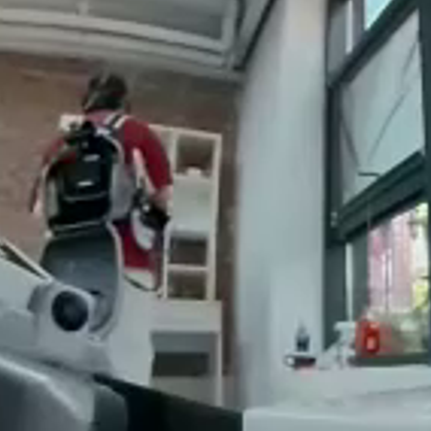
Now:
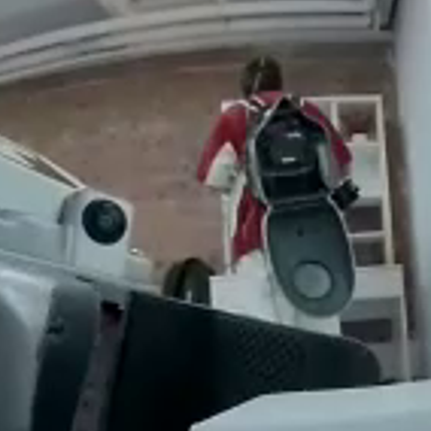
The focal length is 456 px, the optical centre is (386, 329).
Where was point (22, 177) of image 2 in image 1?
out of view
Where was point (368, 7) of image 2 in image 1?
[225, 47]
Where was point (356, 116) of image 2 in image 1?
[195, 151]
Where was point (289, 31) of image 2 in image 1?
[143, 55]
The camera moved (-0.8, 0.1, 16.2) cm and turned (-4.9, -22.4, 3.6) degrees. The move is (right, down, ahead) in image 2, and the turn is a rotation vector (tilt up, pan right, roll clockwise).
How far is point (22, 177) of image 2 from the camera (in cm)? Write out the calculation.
Same point in image 1: out of view, so can't triangulate
Estimated depth ≈ 14.2 cm
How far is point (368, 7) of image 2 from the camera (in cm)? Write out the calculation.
Same point in image 1: (225, 47)
Lens distortion: too large to triangulate
Estimated depth ≈ 263.4 cm
